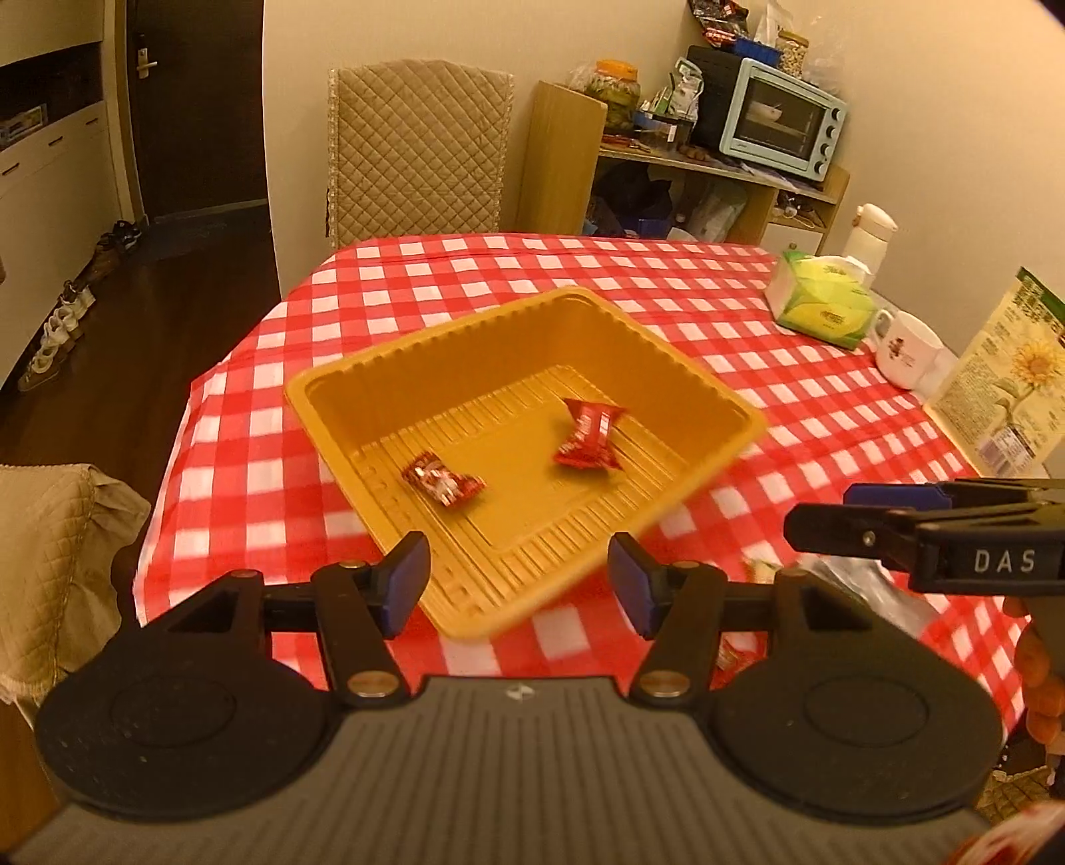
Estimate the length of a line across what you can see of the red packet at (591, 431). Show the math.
Actual size ≈ 4.9 cm
Edges: (586, 468), (596, 403)
Size in the image = √((596 − 586)² + (468 − 403)²) = 66 px
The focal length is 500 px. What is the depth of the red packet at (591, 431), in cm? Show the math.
Depth = focal length × actual size / size in the image = 500 × 4.9 / 66 = 37.1 cm
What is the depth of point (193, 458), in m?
0.32
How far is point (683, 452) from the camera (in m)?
0.39
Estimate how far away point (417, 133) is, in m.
0.99
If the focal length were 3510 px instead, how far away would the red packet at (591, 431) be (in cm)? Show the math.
Depth = focal length × actual size / size in the image = 3510 × 4.9 / 66 = 260.6 cm
